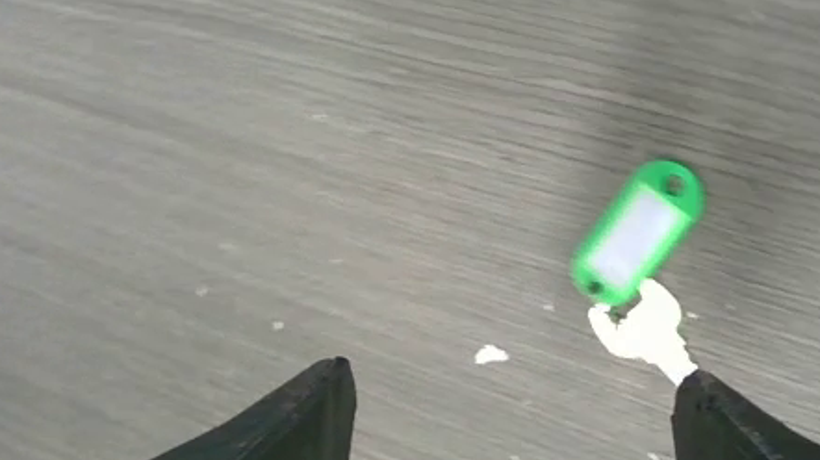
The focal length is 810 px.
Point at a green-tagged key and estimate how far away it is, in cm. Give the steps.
Location: (653, 214)
Edges: (588, 297), (687, 169)
Size in pixels = sqrt((687 - 588)**2 + (297 - 169)**2) = 162 px
True size ~ 4.8 cm
Depth = focal length * true size / size in pixels = 810 * 4.8 / 162 = 24.0 cm
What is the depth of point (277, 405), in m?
0.121
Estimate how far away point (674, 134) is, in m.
0.231
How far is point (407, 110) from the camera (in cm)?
25.7
